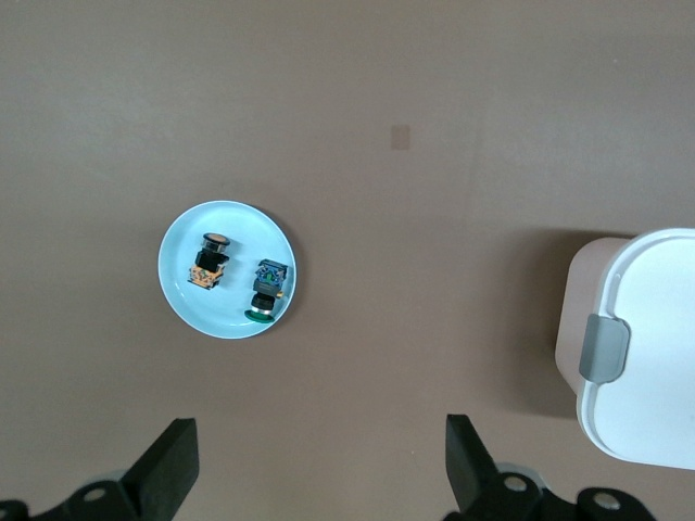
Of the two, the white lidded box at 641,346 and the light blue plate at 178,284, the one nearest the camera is the white lidded box.
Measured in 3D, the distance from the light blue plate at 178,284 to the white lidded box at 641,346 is 54.3 centimeters.
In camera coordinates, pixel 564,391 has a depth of 56.5 centimeters.
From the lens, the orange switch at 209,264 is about 53.6 centimeters away.
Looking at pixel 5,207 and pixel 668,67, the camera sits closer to pixel 668,67.
